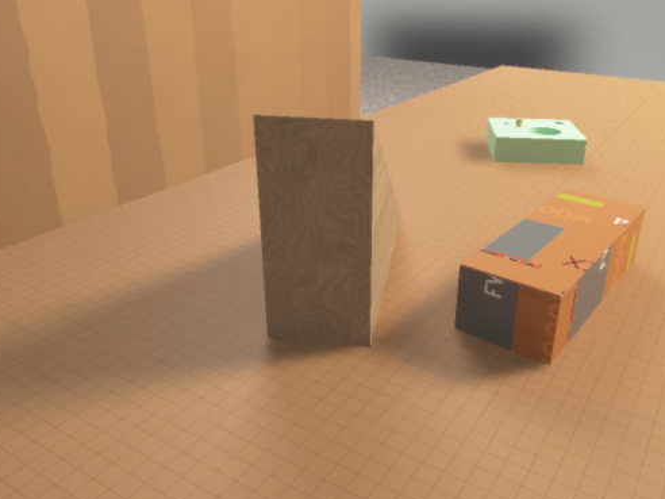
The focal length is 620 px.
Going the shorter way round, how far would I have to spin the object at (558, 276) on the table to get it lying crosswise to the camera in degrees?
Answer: 50 deg
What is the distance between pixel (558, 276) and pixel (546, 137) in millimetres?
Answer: 313 mm
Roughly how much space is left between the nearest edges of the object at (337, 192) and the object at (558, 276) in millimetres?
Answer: 41 mm
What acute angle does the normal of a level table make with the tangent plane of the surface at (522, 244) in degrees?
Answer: 90 deg
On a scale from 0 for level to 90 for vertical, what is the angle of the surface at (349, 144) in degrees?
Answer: 90 deg
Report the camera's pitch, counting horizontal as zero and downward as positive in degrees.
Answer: 26 deg
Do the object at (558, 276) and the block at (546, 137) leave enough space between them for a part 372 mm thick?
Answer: No
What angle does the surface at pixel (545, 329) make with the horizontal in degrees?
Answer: 90 deg
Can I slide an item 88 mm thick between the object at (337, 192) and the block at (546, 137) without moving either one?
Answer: Yes
